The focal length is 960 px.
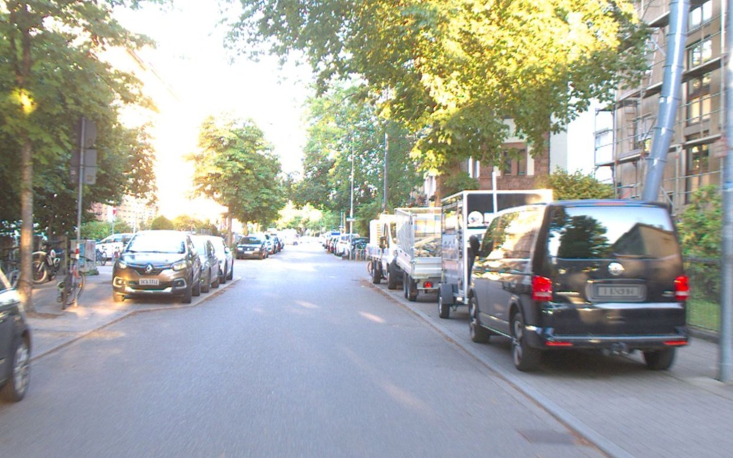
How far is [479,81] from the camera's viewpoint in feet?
94.7

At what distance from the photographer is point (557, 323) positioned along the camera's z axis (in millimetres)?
10771

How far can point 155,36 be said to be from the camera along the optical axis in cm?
1872

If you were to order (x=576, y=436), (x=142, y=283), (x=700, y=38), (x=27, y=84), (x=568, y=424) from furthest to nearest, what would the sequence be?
(x=700, y=38) → (x=142, y=283) → (x=27, y=84) → (x=568, y=424) → (x=576, y=436)

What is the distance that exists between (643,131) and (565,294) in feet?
74.1

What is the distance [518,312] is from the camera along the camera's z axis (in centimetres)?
1191

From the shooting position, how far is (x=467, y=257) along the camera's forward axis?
16974 millimetres

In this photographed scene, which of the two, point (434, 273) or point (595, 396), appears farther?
point (434, 273)

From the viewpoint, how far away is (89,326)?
1607cm

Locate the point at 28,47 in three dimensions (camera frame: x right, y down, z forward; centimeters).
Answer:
(-608, -312, 1698)

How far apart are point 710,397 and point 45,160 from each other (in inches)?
618

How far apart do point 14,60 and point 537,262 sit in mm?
11040

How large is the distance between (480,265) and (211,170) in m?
48.1

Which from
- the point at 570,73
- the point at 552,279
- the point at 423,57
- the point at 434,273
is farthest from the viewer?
the point at 423,57

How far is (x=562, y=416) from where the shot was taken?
343 inches

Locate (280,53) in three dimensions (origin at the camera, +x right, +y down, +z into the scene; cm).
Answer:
(-228, -448, 2556)

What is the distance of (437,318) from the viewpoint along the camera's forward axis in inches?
721

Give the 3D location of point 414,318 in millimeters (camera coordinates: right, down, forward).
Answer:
(931, 1647, 18618)

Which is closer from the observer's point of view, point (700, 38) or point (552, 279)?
point (552, 279)

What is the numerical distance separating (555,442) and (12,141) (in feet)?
45.5

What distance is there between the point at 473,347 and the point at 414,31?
372 inches

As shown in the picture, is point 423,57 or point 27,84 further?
point 423,57

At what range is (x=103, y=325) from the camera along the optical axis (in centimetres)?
1648
